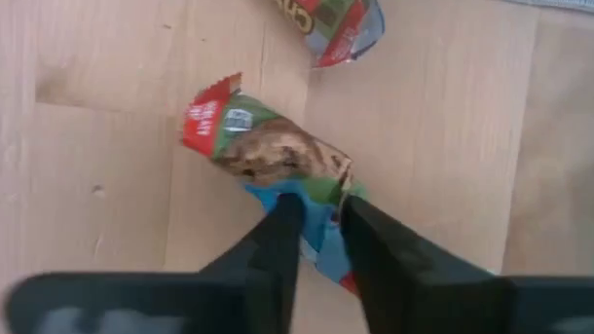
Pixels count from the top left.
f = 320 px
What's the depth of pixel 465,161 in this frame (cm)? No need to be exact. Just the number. 14
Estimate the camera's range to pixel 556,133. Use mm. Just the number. 142
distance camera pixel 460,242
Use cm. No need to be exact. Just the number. 14
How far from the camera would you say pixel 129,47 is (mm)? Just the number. 113
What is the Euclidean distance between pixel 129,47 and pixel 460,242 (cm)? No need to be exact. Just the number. 15
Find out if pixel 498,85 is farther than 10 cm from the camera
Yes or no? yes
